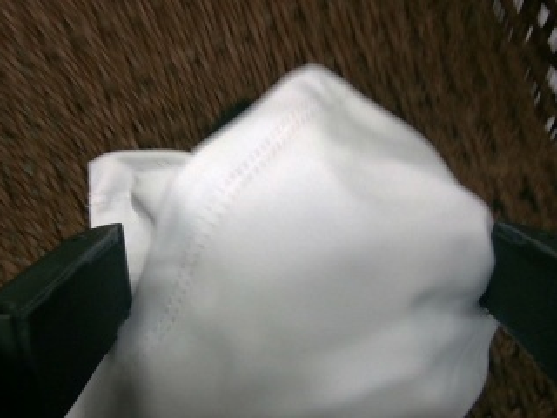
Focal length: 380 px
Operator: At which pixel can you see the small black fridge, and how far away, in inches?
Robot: I can't answer that: there isn't a small black fridge in the photo.
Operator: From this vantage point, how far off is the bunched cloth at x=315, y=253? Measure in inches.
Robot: The bunched cloth at x=315, y=253 is at a depth of 3.3 inches.
